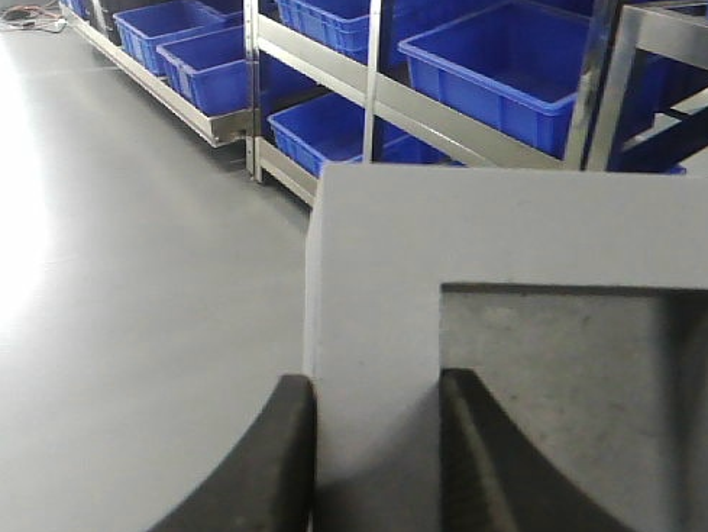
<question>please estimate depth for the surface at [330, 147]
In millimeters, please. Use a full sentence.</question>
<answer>The z-distance from the camera to the surface at [330, 147] is 2274 mm.</answer>
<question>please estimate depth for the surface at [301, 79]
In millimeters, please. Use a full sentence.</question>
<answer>The z-distance from the camera to the surface at [301, 79] is 2423 mm.</answer>
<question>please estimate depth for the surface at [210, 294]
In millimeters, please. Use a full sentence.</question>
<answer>The z-distance from the camera to the surface at [210, 294] is 1919 mm.</answer>
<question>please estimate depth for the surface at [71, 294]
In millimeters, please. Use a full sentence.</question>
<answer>The z-distance from the camera to the surface at [71, 294] is 1901 mm.</answer>
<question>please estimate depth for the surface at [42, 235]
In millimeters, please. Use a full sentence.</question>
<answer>The z-distance from the camera to the surface at [42, 235] is 2145 mm.</answer>
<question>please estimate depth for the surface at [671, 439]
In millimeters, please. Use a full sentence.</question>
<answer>The z-distance from the camera to the surface at [671, 439] is 131 mm.</answer>
